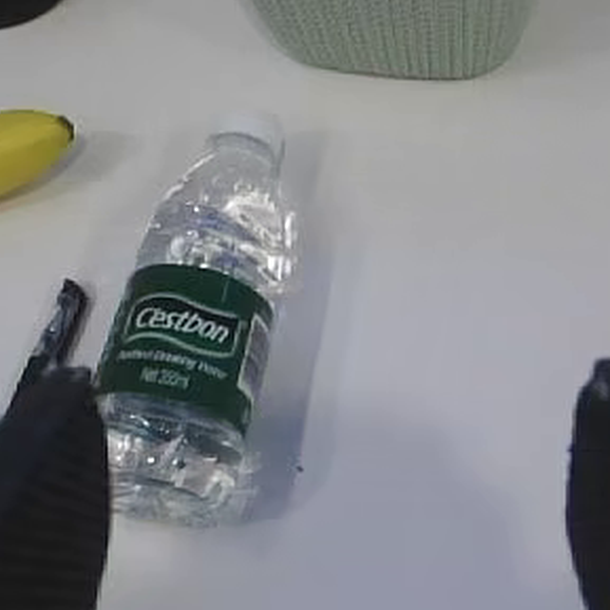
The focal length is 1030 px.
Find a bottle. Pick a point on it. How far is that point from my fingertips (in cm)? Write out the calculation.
Where the fingertips would meet: pixel (331, 393), depth ≈ 12.1 cm
Bottle: pixel (191, 340), depth ≈ 37.4 cm
Forward = object depth − fingertip depth = 37.4 − 12.1 = 25.3 cm
Right of the fingertips ≈ -5.3 cm
Down from the fingertips ≈ 3.4 cm
Straight-line distance = √(forward² + right² + down²) = √(25.3² + (-5.3)² + 3.4²) = 26.1 cm
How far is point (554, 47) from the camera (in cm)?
51.2
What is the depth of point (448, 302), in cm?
43.4
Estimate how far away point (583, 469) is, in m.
0.110
